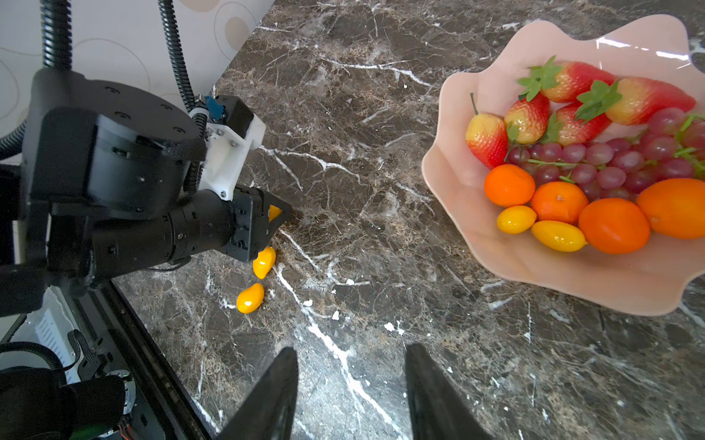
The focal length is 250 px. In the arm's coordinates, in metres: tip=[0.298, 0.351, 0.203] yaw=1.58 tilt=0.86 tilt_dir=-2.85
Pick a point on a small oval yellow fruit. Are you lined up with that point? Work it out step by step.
Small oval yellow fruit: pixel (556, 234)
Where the gripper would land, going straight down: (405, 328)
Error right in the image ≈ 0.140 m
Error up in the image ≈ 0.073 m
Image right, in the arm's axes = (cos(yaw), sin(yaw)) = (cos(1.58), sin(1.58)) = (-0.009, 1.000)
Image up, in the arm's axes = (-sin(yaw), cos(yaw)) = (-1.000, -0.009)
Move = error right × image right + error up × image up = 0.140 × (-0.009, 1.000) + 0.073 × (-1.000, -0.009) = (-0.074, 0.139) m
Goal = tip + move = (0.298, 0.351) + (-0.074, 0.139) = (0.224, 0.490) m
Length of the move = √((-0.074)² + 0.139²) = 0.157 m
Lined up (within 0.02 m)? 0.157 ≥ 0.02, so no
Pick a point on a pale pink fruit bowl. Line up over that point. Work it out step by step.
Pale pink fruit bowl: pixel (637, 283)
Where the gripper would land, going straight down: (405, 328)
Error right in the image ≈ 0.176 m
Error up in the image ≈ 0.032 m
Image right, in the arm's axes = (cos(yaw), sin(yaw)) = (cos(1.58), sin(1.58)) = (-0.009, 1.000)
Image up, in the arm's axes = (-sin(yaw), cos(yaw)) = (-1.000, -0.009)
Move = error right × image right + error up × image up = 0.176 × (-0.009, 1.000) + 0.032 × (-1.000, -0.009) = (-0.034, 0.176) m
Goal = tip + move = (0.298, 0.351) + (-0.034, 0.176) = (0.264, 0.527) m
Length of the move = √((-0.034)² + 0.176²) = 0.179 m
Lined up to begin with (within 0.02 m)? 0.179 ≥ 0.02, so no
